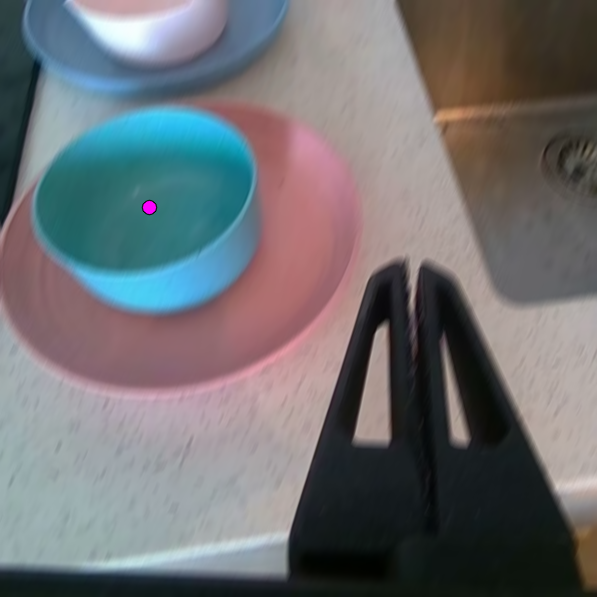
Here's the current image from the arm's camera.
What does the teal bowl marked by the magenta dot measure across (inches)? 4.5 inches, roughly.
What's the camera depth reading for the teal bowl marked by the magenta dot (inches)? The teal bowl marked by the magenta dot sits about 13.0 inches away.
